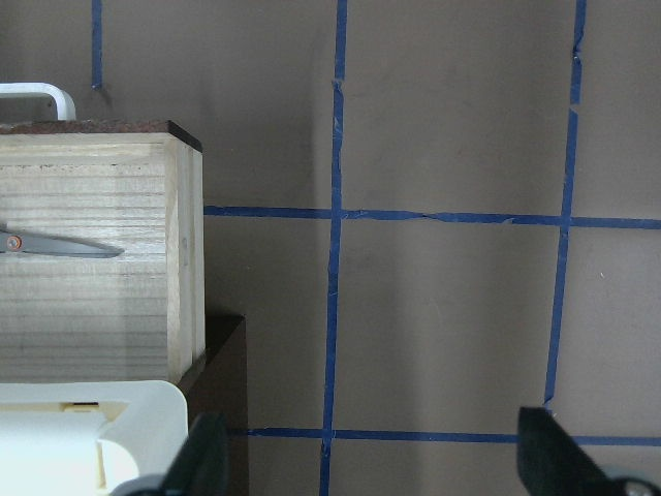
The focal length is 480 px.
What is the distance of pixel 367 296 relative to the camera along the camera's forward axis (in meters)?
0.502

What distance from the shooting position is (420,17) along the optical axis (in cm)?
47.0

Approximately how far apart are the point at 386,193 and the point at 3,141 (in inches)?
12.78

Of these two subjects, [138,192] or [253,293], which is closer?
[138,192]

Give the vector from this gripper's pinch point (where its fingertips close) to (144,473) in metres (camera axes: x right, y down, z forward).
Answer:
(-0.106, 0.053, 0.076)

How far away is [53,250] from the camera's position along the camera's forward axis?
0.376 meters

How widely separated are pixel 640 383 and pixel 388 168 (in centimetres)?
35.9

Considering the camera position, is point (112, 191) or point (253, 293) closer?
point (112, 191)

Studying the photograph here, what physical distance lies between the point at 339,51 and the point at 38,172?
0.952 ft

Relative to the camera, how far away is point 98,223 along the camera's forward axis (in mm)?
377

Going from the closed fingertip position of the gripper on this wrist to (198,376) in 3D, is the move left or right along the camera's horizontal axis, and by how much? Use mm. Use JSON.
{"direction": "left", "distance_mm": 109}

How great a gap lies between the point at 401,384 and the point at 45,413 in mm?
344

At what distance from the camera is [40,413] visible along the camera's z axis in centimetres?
26.4

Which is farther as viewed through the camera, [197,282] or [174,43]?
[174,43]

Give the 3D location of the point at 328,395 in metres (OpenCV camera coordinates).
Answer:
(-0.008, 0.162, 0.514)

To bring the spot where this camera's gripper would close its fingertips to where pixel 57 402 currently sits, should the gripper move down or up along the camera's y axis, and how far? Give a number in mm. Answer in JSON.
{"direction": "down", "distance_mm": 32}

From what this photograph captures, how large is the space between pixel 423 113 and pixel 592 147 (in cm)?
17.5

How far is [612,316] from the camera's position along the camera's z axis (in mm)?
505

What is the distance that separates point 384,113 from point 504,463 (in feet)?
1.310

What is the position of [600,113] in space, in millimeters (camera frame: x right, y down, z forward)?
(266, -133, 481)

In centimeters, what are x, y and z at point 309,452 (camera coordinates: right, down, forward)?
(-3.0, 22.6, 52.1)

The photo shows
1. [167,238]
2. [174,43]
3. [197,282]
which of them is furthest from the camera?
[174,43]

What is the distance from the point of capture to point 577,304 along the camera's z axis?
19.82 inches

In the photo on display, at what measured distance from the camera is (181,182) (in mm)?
332

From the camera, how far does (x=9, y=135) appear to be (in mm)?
315

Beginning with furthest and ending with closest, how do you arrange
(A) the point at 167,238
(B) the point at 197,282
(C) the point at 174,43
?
(C) the point at 174,43 > (B) the point at 197,282 > (A) the point at 167,238

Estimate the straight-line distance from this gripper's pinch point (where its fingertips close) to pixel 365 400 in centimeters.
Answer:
37.2
